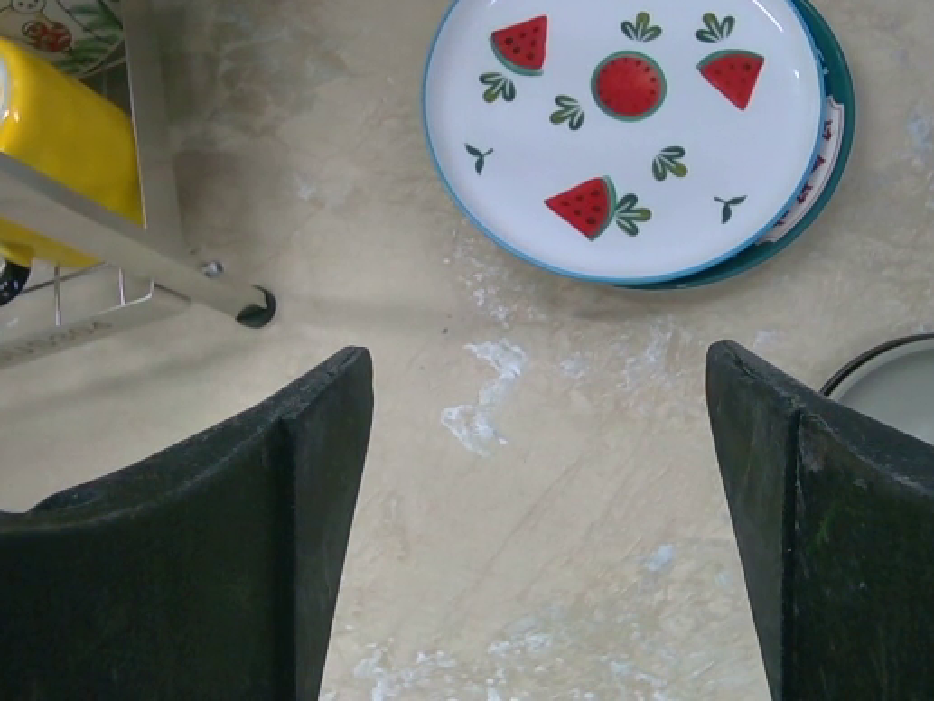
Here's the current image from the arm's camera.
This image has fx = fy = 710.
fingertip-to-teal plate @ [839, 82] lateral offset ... right 0.154 m
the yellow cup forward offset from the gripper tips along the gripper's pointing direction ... 0.156 m
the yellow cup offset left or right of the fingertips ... left 0.216 m
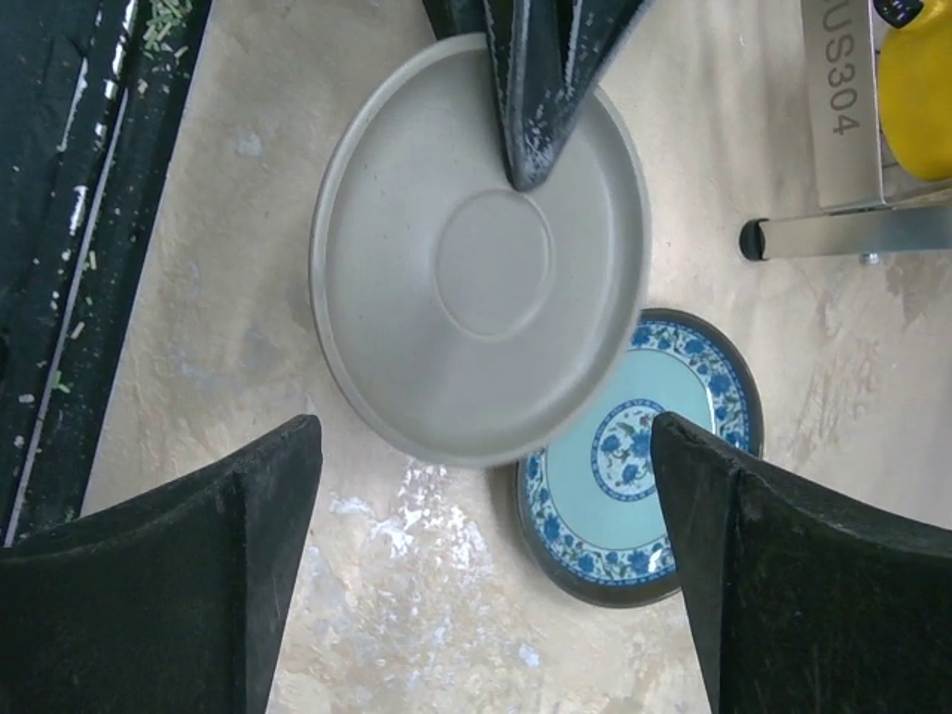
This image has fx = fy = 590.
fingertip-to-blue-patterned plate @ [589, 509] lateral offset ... right 0.054 m
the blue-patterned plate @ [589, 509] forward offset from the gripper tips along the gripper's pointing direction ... 0.046 m
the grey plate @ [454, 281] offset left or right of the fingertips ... left 0.010 m
